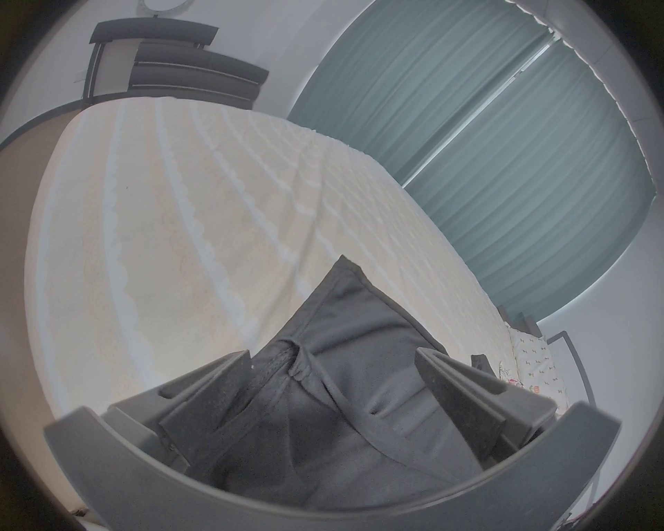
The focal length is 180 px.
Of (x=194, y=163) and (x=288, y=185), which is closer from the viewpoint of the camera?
(x=194, y=163)

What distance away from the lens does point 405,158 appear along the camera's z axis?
1301mm

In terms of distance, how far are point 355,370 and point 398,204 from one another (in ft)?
2.260

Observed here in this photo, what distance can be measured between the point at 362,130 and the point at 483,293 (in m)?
1.649

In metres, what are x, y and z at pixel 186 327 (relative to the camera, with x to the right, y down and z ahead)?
(-0.101, 0.043, 0.100)

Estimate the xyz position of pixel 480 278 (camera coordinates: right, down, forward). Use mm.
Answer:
(1306, 109, 1297)

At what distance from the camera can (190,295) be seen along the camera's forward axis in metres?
0.113

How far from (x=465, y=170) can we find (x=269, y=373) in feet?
5.437

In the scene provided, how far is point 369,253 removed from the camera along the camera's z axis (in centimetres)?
30.3

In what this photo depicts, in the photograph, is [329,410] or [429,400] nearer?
[329,410]

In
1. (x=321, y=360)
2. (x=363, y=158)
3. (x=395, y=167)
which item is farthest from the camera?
(x=395, y=167)

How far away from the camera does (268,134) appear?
37.2 centimetres

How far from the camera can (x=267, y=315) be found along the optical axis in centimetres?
14.1

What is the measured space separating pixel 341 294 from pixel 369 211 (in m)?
0.290

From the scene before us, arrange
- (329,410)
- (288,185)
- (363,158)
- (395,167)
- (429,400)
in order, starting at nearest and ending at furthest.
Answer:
(329,410)
(429,400)
(288,185)
(363,158)
(395,167)

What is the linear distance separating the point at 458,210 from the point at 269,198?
1.522 m

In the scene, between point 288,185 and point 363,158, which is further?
point 363,158

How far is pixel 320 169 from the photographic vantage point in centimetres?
39.5

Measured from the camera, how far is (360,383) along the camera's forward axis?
5.75 inches

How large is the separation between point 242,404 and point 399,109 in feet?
6.103

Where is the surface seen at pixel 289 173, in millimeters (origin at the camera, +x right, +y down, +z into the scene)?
(-78, -169, 304)

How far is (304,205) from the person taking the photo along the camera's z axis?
0.267m

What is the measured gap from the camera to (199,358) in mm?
95
